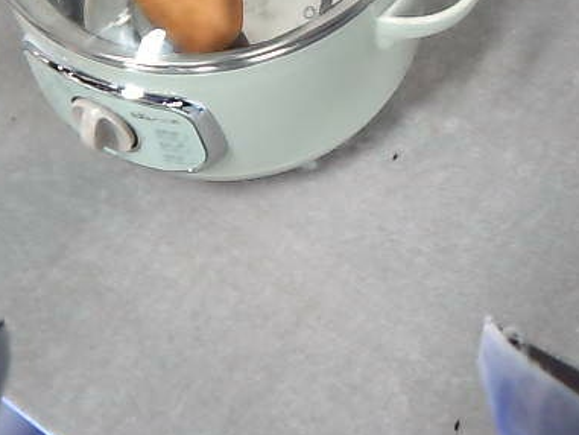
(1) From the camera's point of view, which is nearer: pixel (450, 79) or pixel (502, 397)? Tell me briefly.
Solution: Comparing pixel (450, 79) and pixel (502, 397), the smaller distance from the camera belongs to pixel (502, 397).
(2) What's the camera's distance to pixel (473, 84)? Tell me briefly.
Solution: Looking through the camera, pixel (473, 84) is about 0.458 metres away.
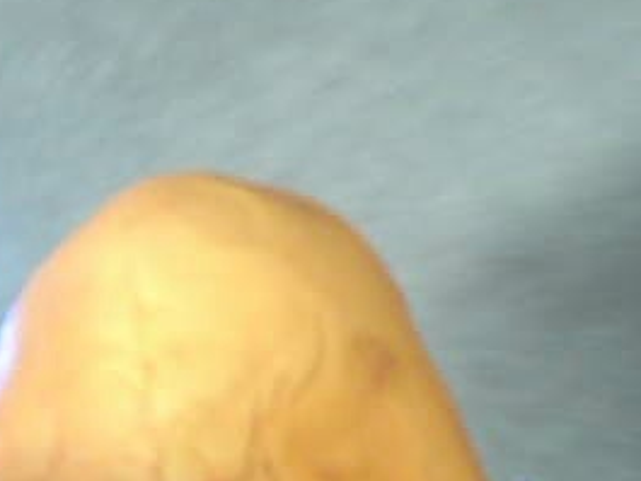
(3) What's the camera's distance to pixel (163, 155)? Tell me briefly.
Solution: Looking through the camera, pixel (163, 155) is about 0.289 metres away.
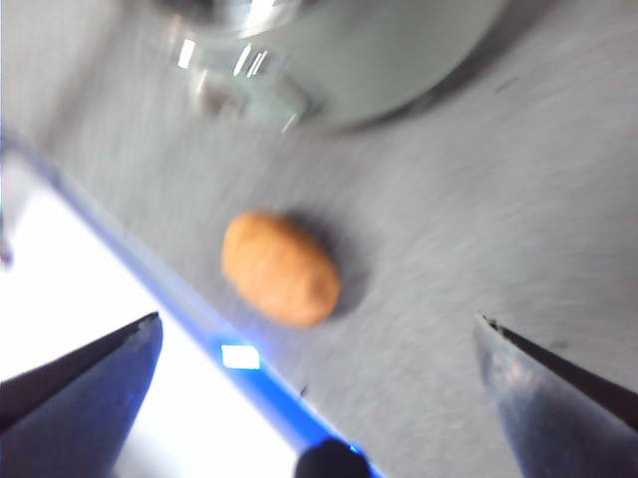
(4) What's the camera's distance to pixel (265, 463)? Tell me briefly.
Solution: Looking through the camera, pixel (265, 463) is about 0.311 metres away.
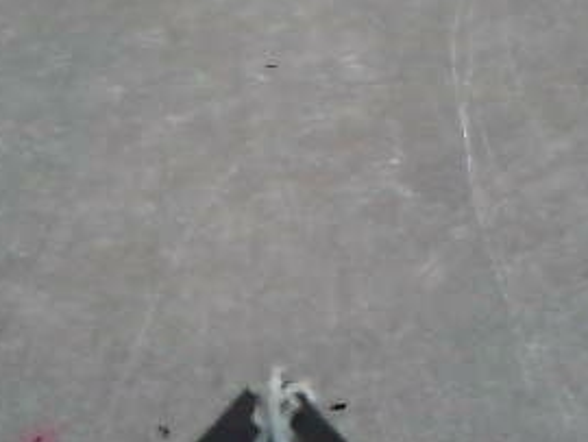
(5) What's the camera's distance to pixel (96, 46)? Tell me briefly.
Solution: Looking through the camera, pixel (96, 46) is about 0.523 metres away.
